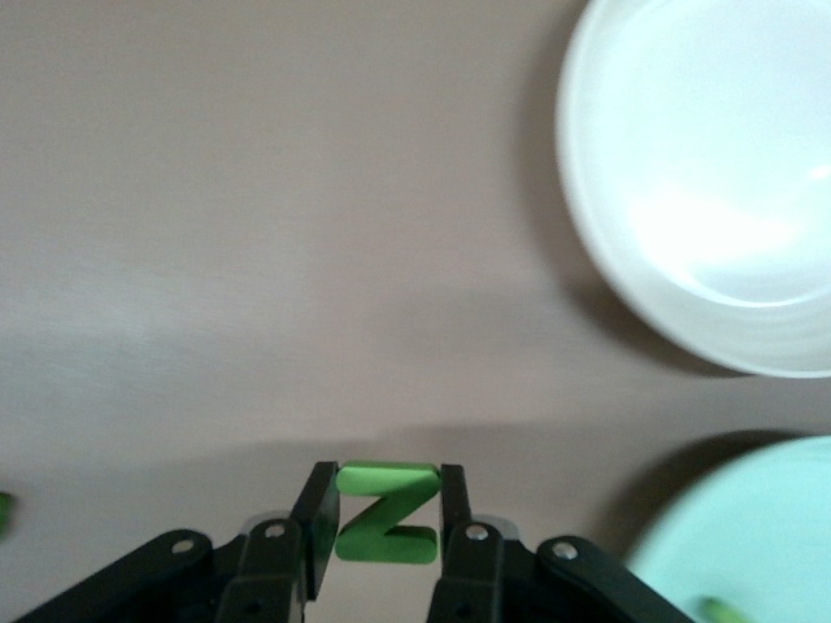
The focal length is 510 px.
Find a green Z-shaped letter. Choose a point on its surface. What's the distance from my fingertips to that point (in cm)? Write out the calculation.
Where the fingertips would meet: at (388, 507), depth ≈ 16.4 cm
Green Z-shaped letter: at (373, 537), depth ≈ 15.1 cm
Ahead = object depth − fingertip depth = 15.1 − 16.4 = -1.3 cm
Right of the fingertips ≈ -0.4 cm
Down from the fingertips ≈ 0.4 cm
Total distance = √(ahead² + right² + down²) = √((-1.3)² + (-0.4)² + 0.4²) = 1.4 cm
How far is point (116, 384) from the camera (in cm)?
20.3
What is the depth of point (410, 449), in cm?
20.8
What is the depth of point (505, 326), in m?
0.210
